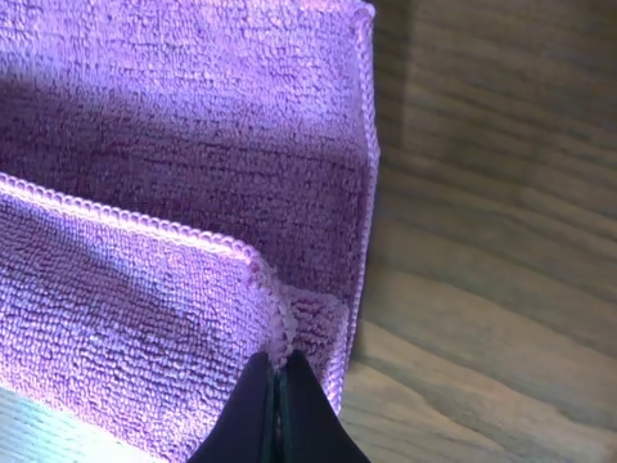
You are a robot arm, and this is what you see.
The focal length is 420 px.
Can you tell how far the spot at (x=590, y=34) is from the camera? 13.1 cm
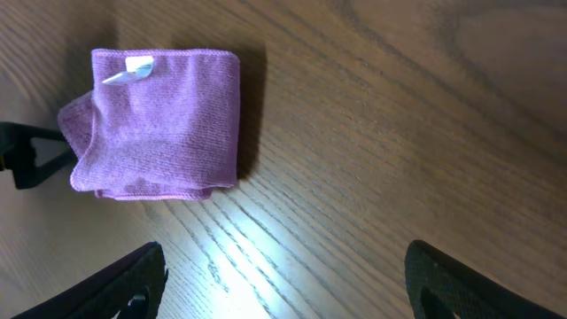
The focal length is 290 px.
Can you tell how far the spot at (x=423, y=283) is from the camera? 8.3 cm
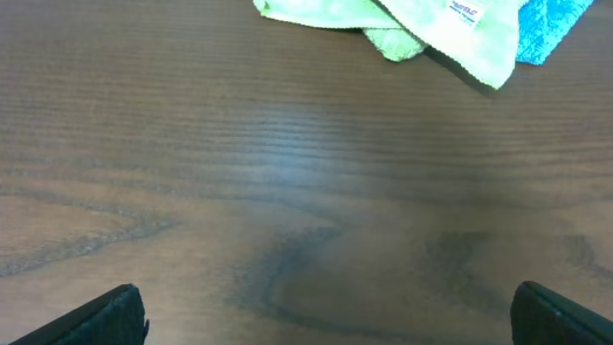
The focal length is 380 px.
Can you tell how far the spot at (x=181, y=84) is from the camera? 22.5 cm
